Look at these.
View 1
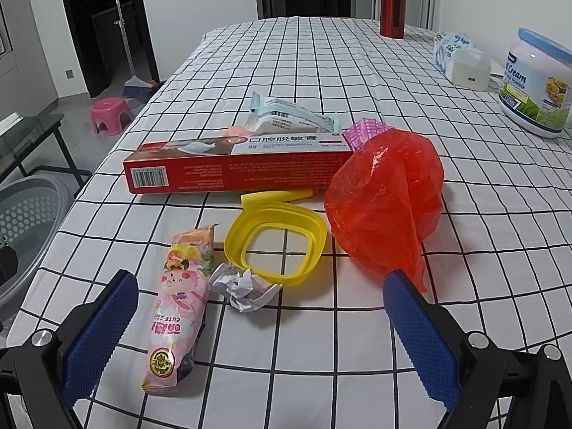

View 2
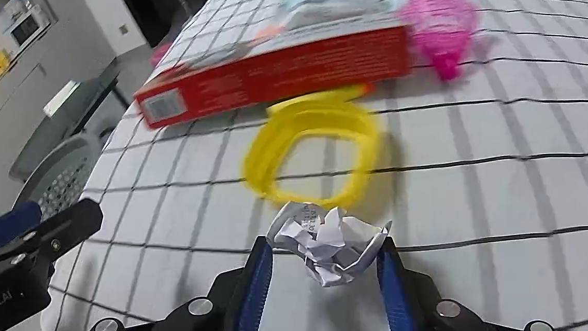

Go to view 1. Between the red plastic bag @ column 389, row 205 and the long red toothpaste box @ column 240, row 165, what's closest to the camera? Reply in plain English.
When the red plastic bag @ column 389, row 205 and the long red toothpaste box @ column 240, row 165 are compared by distance to the camera, the closer is the red plastic bag.
